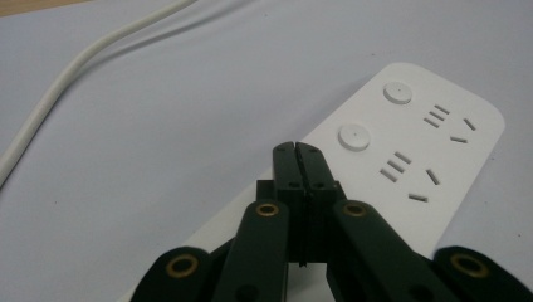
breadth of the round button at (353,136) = 15 millimetres.
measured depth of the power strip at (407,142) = 127 millimetres.
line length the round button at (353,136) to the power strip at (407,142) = 26 millimetres.
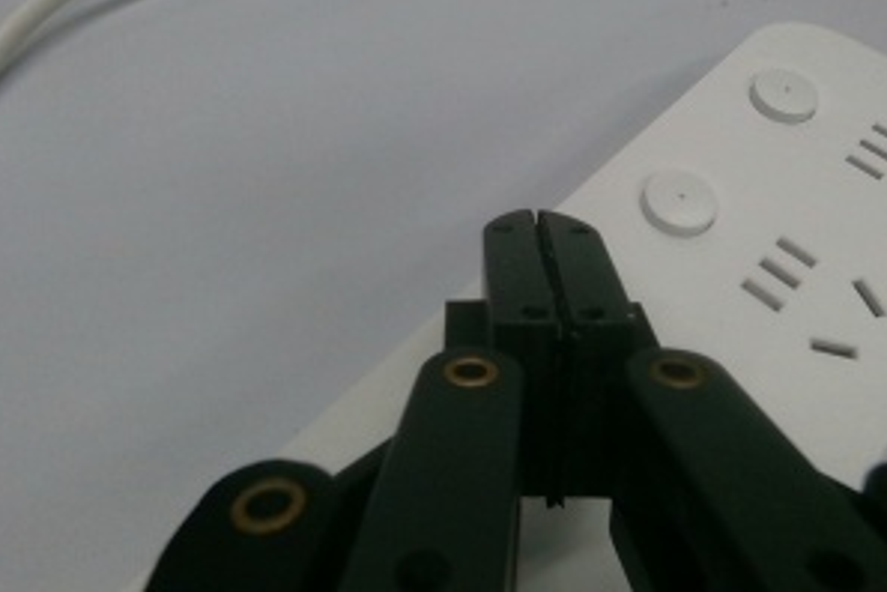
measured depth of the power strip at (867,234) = 124 millimetres.
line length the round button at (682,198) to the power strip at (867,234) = 36 millimetres.
